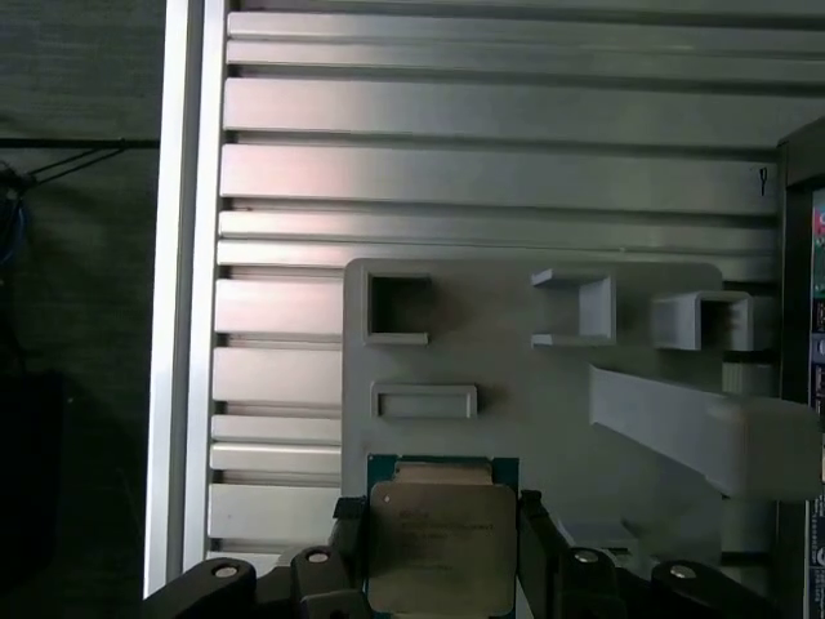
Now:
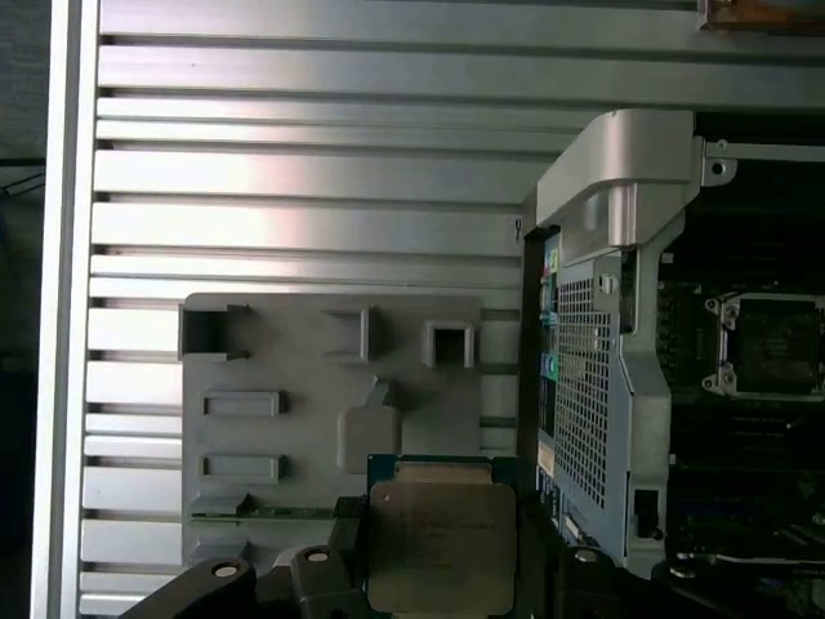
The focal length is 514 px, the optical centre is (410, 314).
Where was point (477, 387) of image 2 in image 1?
[719, 379]
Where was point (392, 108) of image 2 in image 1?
[602, 30]
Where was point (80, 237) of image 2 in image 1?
[205, 190]
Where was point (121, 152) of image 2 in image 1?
[260, 81]
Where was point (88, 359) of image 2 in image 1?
[215, 344]
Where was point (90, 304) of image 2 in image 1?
[218, 275]
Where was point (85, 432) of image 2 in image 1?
[211, 439]
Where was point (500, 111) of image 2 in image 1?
[738, 33]
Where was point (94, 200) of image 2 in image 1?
[224, 142]
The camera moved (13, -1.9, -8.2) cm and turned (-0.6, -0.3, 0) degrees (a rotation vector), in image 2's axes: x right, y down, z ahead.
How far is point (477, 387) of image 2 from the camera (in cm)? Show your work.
Same point in image 1: (719, 379)
Lens distortion: small
With the camera's turn undone = (719, 379) rotated by (0.6, 0.3, 0) degrees = (722, 374)
Shift in x = 722 - 477 = 245 px
Pixels from centre = 722 - 410 = 312 px
Depth = (focal length × move right - pixels from centre × move ahead) / shift = (514 × 13 - 312 × (-8.2)) / 245 = (6682 - (-2558.4)) / 245 = 9240.4 / 245 = 37.7 cm
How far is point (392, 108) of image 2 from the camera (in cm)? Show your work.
Same point in image 1: (602, 30)
Lens distortion: small
With the camera's turn undone = (602, 30) rotated by (0.6, 0.3, 0) degrees = (606, 22)
Shift in x = 606 - 392 = 214 px
Pixels from centre = 606 - 410 = 196 px
Depth = (focal length × move right - pixels from centre × move ahead) / shift = (514 × 13 - 196 × (-8.2)) / 214 = (6682 - (-1607.2)) / 214 = 8289.2 / 214 = 38.7 cm
